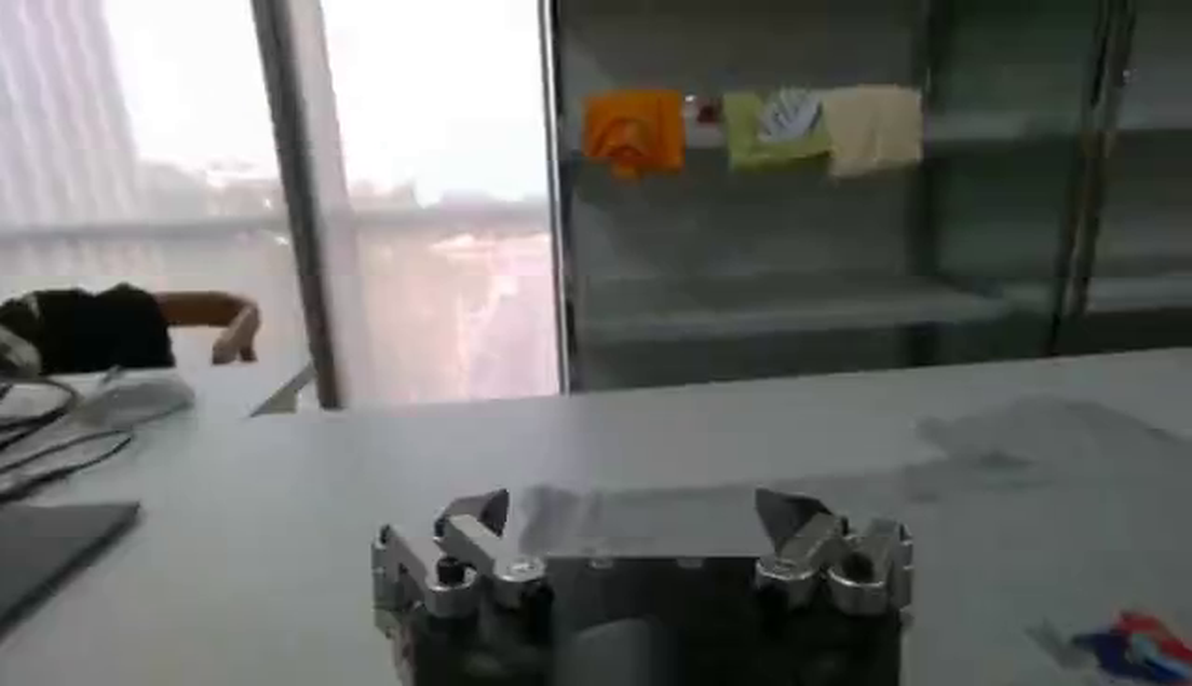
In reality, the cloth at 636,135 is 0.183 metres wide.
